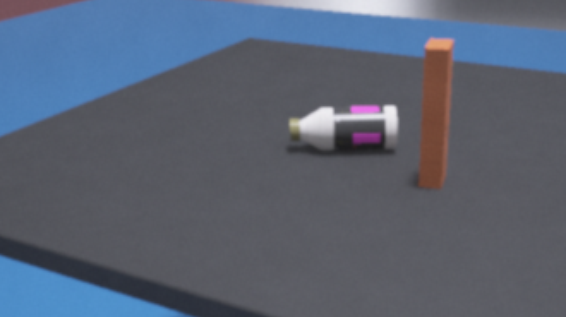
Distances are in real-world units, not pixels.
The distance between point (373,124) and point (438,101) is 15 centimeters.
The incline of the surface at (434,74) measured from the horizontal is 90°.
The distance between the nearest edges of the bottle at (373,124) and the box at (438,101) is 7 centimeters.
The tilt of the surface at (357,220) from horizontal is 0°.
